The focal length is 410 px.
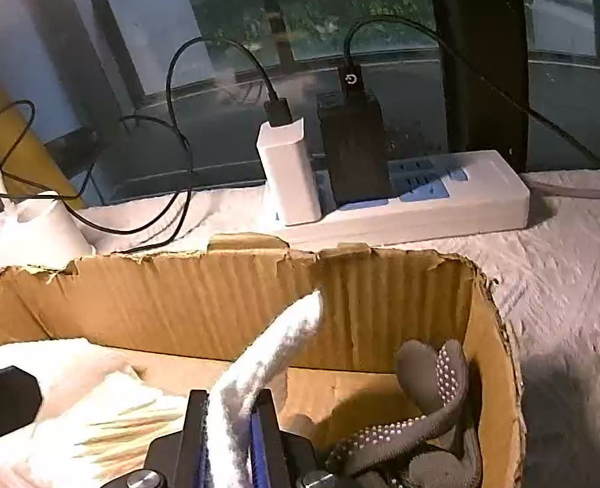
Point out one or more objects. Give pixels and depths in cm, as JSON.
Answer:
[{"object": "white knitted cloth", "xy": [275, 351], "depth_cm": 11.9}]

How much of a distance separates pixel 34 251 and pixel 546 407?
345mm

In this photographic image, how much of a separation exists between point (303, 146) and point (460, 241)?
0.12 metres

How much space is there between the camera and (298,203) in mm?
257

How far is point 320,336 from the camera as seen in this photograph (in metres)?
0.18

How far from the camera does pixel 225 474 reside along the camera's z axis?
80mm

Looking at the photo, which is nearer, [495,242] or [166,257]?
[166,257]

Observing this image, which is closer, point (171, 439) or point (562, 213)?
point (171, 439)

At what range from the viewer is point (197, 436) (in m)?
0.09

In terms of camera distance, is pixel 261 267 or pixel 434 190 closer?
pixel 261 267

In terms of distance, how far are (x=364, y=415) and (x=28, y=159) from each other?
396 millimetres

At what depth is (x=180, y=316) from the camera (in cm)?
19.7

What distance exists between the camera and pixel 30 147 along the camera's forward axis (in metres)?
0.35

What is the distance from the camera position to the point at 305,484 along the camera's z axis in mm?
73

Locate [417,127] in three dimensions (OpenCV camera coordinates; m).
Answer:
(0.126, -0.123, 0.413)

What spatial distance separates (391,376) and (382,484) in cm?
7.4

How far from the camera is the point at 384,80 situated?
1.304ft

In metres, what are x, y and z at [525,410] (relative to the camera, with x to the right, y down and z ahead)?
(0.107, 0.071, 0.157)
